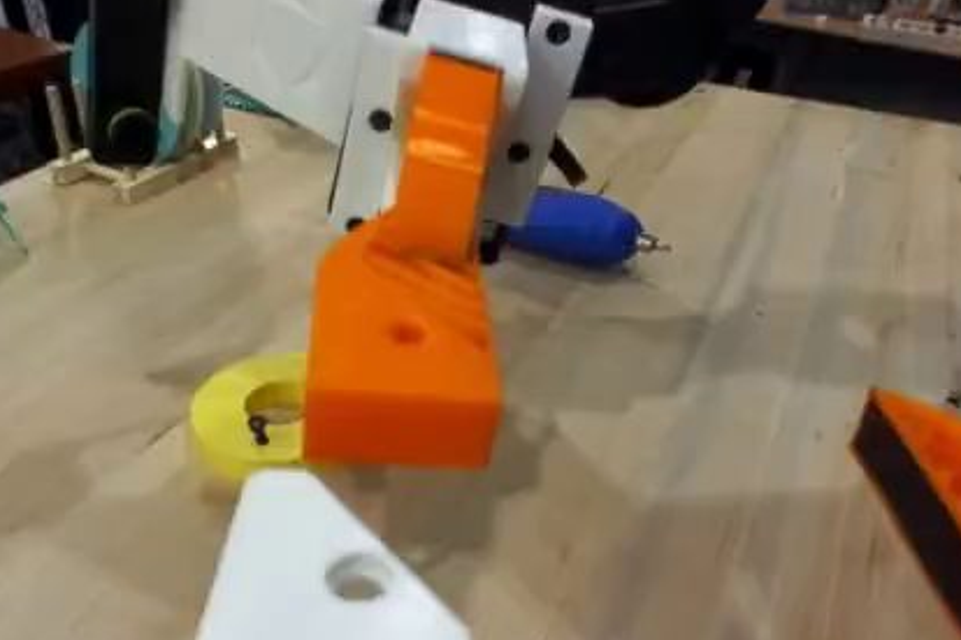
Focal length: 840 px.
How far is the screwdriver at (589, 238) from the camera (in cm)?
56.0
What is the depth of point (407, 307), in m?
0.188
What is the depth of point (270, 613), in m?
0.120
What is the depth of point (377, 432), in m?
0.170
